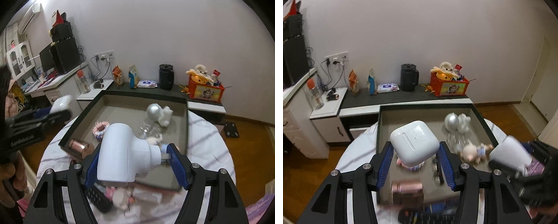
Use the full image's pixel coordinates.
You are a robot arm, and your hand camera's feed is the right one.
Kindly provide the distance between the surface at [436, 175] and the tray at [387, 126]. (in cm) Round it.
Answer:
They're about 18 cm apart.
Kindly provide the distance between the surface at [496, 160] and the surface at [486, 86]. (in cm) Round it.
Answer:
They're about 165 cm apart.
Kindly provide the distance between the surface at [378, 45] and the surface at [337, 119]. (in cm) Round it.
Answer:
They're about 67 cm apart.
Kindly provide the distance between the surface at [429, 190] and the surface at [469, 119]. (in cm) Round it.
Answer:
They're about 20 cm apart.
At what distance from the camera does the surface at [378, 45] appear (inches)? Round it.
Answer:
The surface at [378, 45] sits about 31 in away.
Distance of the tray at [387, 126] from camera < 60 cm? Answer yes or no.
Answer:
Yes
